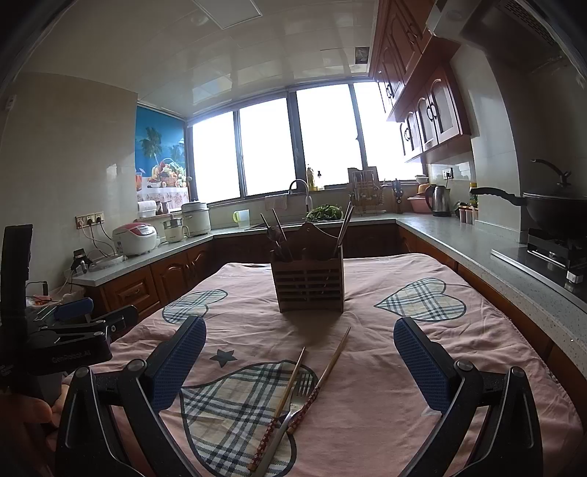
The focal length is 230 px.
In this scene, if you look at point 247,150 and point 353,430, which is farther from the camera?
point 247,150

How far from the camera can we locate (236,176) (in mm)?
2409

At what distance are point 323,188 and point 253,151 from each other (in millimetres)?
932

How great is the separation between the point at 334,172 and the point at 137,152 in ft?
6.550

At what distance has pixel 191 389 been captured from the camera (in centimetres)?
25.5

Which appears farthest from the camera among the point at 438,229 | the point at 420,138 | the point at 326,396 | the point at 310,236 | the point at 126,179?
the point at 126,179

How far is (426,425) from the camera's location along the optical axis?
0.511ft

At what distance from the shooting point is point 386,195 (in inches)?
70.76

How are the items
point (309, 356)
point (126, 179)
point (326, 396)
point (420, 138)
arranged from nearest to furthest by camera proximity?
1. point (326, 396)
2. point (309, 356)
3. point (420, 138)
4. point (126, 179)

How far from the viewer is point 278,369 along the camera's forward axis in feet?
0.987

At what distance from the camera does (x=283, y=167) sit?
229.5 cm

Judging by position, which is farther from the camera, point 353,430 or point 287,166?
point 287,166

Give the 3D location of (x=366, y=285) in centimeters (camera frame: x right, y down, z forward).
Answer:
(17.7, 8.9, 56.6)

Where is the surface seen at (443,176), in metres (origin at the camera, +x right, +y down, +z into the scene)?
(1.257, -0.653, 1.592)

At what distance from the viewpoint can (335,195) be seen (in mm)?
2023

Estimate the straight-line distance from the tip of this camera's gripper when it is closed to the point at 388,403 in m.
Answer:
0.195

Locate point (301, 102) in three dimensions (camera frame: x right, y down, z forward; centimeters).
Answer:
(3.0, -163.0, 208.7)

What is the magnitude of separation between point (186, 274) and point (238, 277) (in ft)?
2.908

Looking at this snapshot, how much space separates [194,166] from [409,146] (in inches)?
94.51

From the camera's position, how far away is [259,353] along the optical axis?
0.345 m

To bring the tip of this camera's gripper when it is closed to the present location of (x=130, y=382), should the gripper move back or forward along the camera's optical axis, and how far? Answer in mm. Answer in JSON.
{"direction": "back", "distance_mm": 77}

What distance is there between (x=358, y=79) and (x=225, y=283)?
2.417 meters

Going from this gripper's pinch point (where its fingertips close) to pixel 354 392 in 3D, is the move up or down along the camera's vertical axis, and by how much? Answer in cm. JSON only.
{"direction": "down", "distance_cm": 14.0}

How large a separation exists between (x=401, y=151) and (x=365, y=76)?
0.948m

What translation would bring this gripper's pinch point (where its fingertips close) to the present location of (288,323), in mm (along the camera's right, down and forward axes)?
(-21, 106, 307)

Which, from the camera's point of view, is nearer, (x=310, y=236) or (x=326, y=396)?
(x=326, y=396)

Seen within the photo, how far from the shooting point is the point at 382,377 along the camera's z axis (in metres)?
0.252
